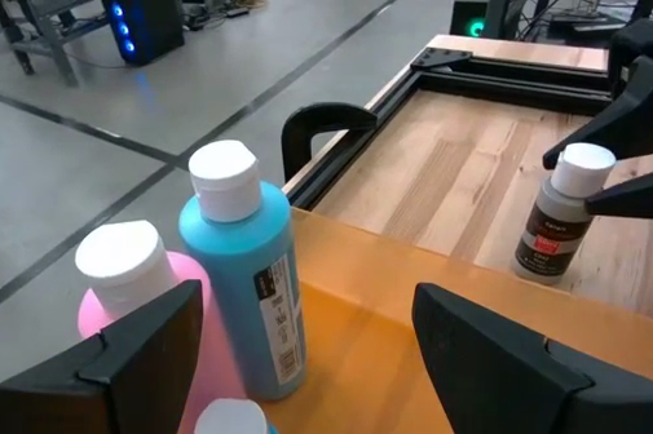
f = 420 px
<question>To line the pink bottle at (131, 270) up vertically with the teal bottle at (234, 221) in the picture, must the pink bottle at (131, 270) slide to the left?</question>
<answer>No.</answer>
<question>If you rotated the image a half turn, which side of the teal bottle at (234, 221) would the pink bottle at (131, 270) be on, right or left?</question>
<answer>Right.</answer>
